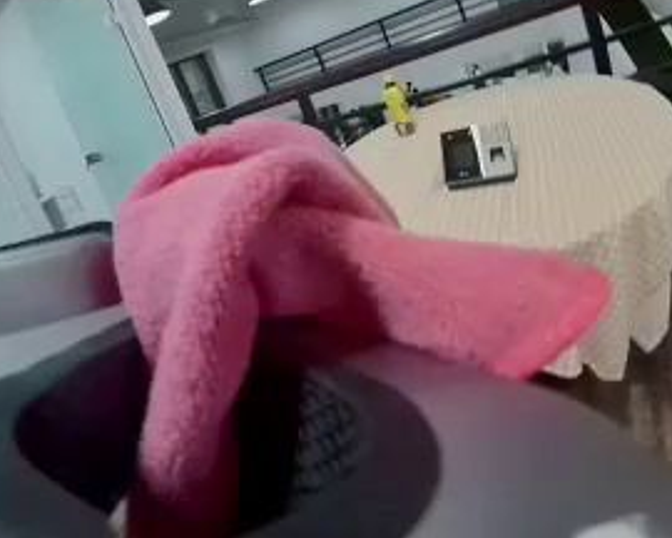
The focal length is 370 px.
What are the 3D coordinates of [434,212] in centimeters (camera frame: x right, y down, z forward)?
(22.7, -11.9, 90.2)

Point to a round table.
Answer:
(598, 198)

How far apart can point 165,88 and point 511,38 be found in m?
7.493

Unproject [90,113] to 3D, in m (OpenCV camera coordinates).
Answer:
(-1.784, -1.056, 2.188)

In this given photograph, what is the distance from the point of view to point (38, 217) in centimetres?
138.8

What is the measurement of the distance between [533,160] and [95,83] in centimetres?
258.2

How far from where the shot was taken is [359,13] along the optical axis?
714.5 cm

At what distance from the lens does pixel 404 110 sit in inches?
53.41

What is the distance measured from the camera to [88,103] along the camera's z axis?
6.974ft

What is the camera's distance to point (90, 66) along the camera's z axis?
1909mm

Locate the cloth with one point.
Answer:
(250, 260)

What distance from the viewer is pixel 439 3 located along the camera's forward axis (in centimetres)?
677.9

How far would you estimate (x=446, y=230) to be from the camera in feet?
2.712

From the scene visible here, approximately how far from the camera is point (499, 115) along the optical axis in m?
1.188
